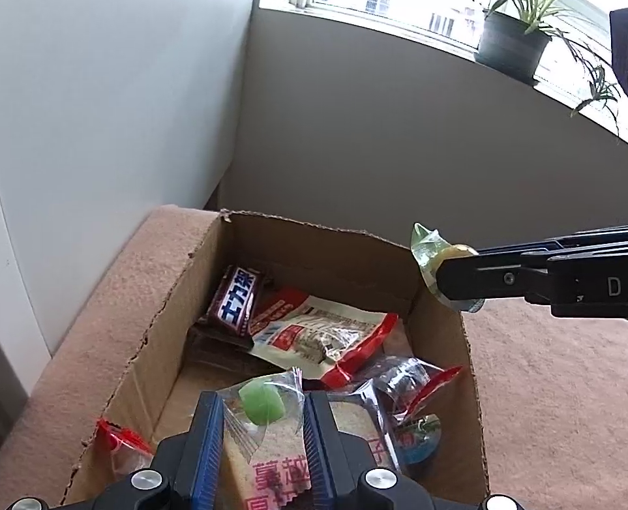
Tell me how far into the scene the green candy @ (261, 403) sits, measured from the camera.
14.8 centimeters
Which is closer to the camera if you compare the box @ (463, 362) and pixel (232, 267)?
the box @ (463, 362)
Given pixel (531, 373) and pixel (306, 318), return the one farther from the camera.
pixel (531, 373)
Give me the depth of pixel (278, 260).
29.3 centimeters
how far the box @ (463, 362) from the green candy @ (261, 403)
12.2 centimeters
From the camera, how far is pixel (480, 354)?
30.4 centimeters
Tell me the distance between pixel (531, 373) and pixel (480, 354).
5.5 centimeters
